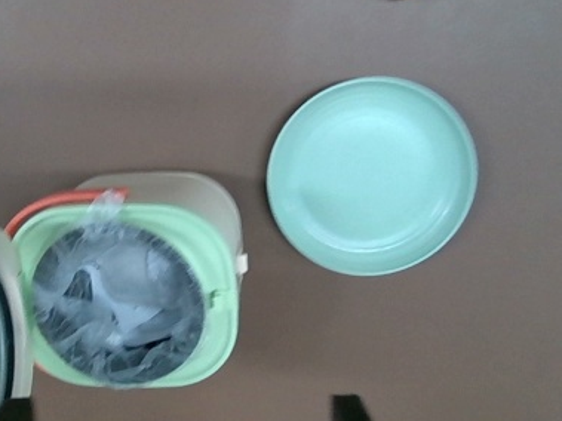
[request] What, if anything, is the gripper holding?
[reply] Nothing that can be seen
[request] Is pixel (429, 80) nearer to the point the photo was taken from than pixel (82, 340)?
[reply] No.
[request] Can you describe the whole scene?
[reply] The view looks down on a plain brownish surface. On the left is an open container with a pale green rim, a reddish handle and a crumpled clear plastic lining, and to its right is an empty, round, mint-green plate. Small dark shapes show at the bottom edge of the picture.
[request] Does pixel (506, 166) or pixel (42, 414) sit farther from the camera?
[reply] Pixel (42, 414) is further.
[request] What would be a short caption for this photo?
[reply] Open lined container beside a round plate
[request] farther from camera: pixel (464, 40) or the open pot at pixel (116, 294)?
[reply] The farther one is pixel (464, 40).
